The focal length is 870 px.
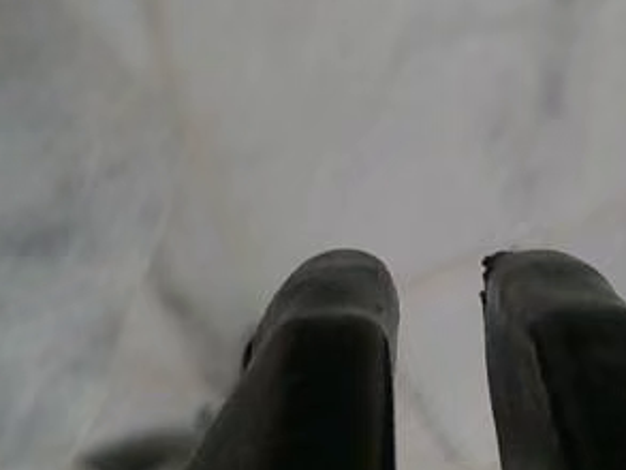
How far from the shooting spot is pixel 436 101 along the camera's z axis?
0.64m

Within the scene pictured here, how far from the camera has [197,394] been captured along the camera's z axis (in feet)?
2.16

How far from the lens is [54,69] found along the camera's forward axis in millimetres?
672

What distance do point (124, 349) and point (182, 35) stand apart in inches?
9.42

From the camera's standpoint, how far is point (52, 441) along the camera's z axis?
2.205 ft

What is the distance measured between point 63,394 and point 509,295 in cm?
63.7

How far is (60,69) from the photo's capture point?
0.67 metres

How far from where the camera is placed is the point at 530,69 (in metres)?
0.63

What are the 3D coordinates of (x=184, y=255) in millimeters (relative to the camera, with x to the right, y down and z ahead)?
(-94, 15, 660)

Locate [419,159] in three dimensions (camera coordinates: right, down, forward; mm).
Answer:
(80, -56, 640)

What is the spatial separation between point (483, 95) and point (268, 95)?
16.2 centimetres

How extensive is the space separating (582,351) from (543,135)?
58.9cm

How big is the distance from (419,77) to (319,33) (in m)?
0.08

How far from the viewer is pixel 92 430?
0.67m

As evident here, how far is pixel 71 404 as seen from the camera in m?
0.67

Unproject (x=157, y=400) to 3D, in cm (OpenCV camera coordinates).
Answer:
(-11.4, 12.3, 66.2)

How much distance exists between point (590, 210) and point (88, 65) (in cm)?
39.3

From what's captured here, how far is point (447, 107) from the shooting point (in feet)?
2.09
